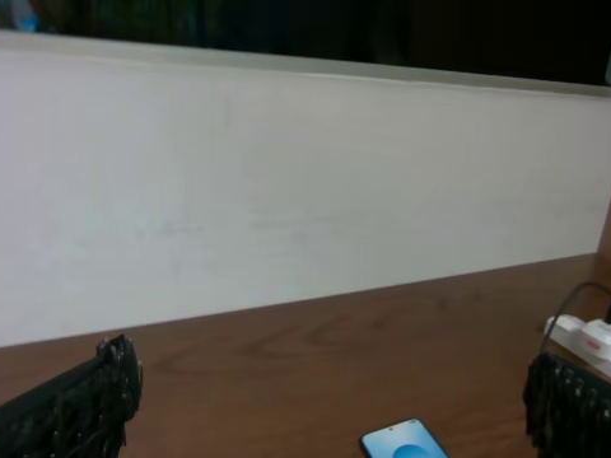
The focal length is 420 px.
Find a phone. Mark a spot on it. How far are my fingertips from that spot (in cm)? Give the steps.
Where the fingertips would meet: pixel (328, 376), depth ≈ 9.5 cm
Phone: pixel (410, 434), depth ≈ 43.6 cm
Ahead = object depth − fingertip depth = 43.6 − 9.5 = 34.1 cm
Right of the fingertips ≈ 8.3 cm
Down from the fingertips ≈ 18.3 cm
Total distance = √(ahead² + right² + down²) = √(34.1² + 8.3² + 18.3²) = 39.6 cm
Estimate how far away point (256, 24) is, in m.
0.637
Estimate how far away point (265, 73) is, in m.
0.548
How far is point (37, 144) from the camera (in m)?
0.472
